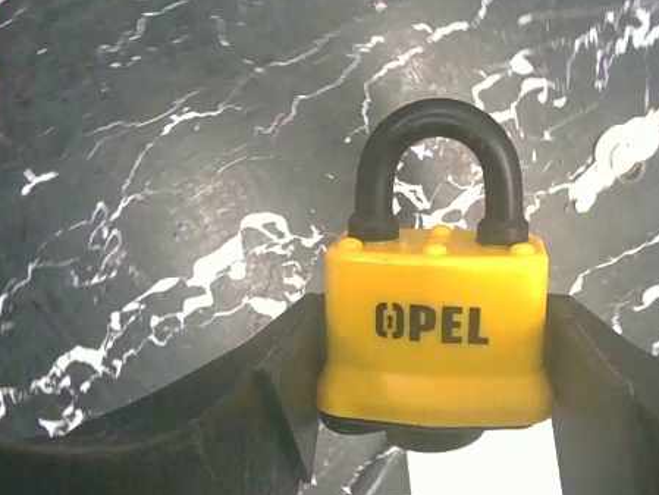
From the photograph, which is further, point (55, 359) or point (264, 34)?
point (55, 359)

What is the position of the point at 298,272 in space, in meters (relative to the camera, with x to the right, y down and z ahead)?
(-0.013, 0.011, 0.297)

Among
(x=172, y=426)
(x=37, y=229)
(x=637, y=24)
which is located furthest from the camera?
(x=37, y=229)

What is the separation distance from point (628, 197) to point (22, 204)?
270 mm

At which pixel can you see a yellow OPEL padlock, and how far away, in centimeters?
(435,325), 12.2 centimeters

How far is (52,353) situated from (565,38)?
0.886ft

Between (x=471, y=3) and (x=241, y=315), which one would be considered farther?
(x=241, y=315)

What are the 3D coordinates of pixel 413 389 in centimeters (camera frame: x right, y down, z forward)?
(1.7, 2.8, 12.4)

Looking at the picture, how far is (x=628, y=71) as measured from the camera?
0.266 metres

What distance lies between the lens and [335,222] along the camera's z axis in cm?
29.1

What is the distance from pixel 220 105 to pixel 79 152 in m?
0.063

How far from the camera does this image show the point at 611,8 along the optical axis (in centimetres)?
26.2

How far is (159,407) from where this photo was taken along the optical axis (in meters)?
0.087

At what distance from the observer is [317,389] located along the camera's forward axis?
131 millimetres

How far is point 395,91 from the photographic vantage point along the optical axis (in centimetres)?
27.7

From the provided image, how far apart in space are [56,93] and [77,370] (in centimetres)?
12.3

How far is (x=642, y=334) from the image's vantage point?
29.0cm

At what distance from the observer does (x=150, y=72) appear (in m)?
0.285
